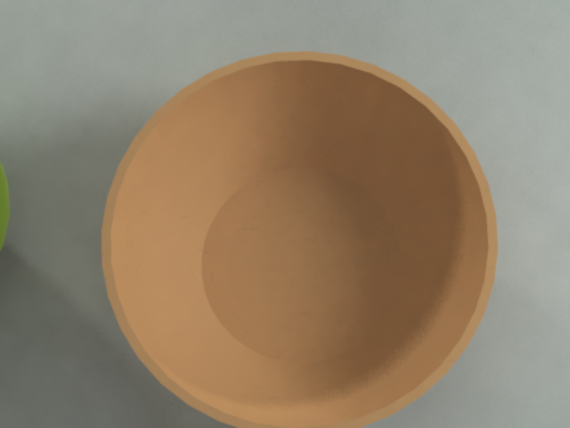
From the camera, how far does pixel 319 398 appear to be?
63.4 centimetres

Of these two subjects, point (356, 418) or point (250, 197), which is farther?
point (250, 197)

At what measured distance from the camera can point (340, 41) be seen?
2.232 feet

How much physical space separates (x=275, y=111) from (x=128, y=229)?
64mm

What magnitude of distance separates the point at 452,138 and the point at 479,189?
0.061ft

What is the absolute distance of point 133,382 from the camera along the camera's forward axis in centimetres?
65.3

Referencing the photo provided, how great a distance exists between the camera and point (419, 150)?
64.8 cm

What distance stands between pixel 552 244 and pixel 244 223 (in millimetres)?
102

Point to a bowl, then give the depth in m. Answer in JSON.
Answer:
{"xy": [299, 242], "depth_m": 0.659}

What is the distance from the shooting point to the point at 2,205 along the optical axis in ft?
2.049

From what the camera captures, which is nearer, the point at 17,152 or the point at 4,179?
the point at 4,179

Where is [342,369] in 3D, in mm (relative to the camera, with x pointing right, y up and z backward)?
(19, -50, -644)

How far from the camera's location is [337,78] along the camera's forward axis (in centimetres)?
64.4

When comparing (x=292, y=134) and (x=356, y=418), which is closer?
(x=356, y=418)

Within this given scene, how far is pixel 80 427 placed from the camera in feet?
2.132

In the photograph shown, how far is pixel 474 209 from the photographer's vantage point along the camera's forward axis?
632 millimetres

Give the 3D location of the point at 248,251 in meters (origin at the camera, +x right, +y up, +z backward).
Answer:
(-0.012, -0.012, -0.659)

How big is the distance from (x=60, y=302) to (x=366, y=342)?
0.336 ft
